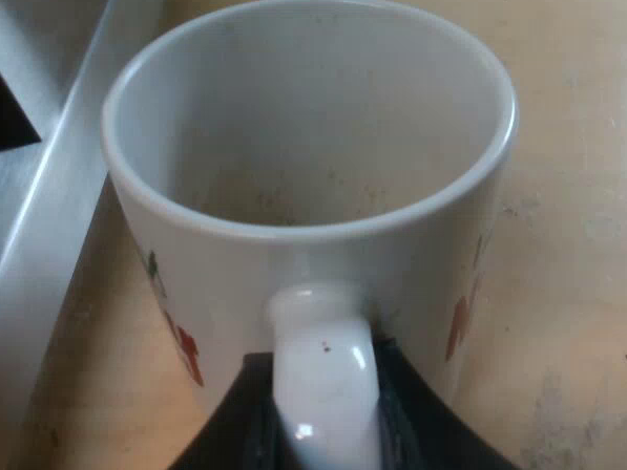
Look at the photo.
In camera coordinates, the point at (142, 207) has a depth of 11.8 centimeters.
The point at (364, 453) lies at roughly 8.6 centimeters from the camera.
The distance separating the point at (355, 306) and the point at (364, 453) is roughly 2.9 centimeters.
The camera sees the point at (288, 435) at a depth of 8.9 centimeters.
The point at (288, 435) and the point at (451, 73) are 10.0 centimeters apart.
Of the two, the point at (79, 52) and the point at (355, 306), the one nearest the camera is the point at (355, 306).
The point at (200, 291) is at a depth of 12.1 centimeters.
